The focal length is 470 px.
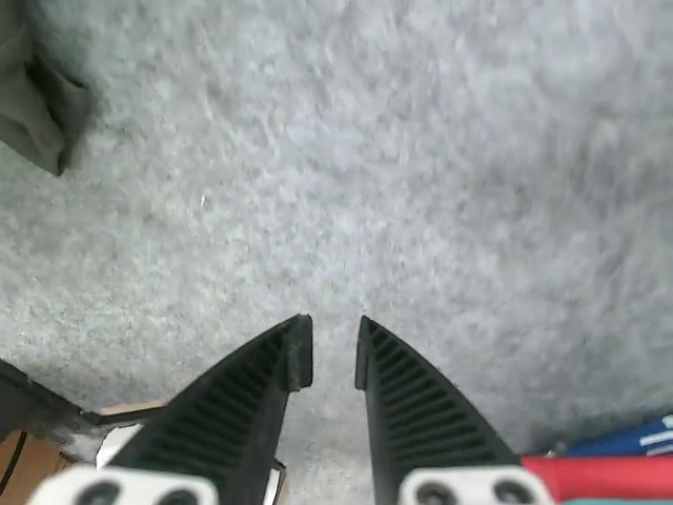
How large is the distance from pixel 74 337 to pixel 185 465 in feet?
0.623

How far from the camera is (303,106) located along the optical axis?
17.3 cm

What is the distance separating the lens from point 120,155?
18.6 centimetres

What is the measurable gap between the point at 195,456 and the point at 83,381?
0.677ft

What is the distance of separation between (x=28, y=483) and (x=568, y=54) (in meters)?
0.353

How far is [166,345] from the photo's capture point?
0.236 meters

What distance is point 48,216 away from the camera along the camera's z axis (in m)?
0.202

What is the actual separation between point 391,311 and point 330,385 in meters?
0.057

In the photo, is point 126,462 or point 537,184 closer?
point 126,462

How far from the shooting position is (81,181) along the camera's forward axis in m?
0.193

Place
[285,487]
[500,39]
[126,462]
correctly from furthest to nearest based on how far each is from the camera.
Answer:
[285,487] > [500,39] > [126,462]

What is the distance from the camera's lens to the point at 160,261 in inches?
8.29

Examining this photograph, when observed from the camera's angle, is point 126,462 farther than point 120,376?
No

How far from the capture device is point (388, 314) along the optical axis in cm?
22.0

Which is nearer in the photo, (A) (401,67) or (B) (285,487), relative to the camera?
(A) (401,67)

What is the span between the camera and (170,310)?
225 mm

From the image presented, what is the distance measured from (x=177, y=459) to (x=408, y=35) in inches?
5.62

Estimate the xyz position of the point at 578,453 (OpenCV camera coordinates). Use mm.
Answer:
(119, 104, 245)

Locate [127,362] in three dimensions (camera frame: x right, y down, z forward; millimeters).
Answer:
(-112, 56, 243)

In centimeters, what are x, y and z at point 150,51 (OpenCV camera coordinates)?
(-6.8, -7.0, 16.6)

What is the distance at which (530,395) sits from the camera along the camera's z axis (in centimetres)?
24.1

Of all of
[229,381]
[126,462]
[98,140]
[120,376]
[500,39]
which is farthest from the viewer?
[120,376]

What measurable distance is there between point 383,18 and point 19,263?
0.189m
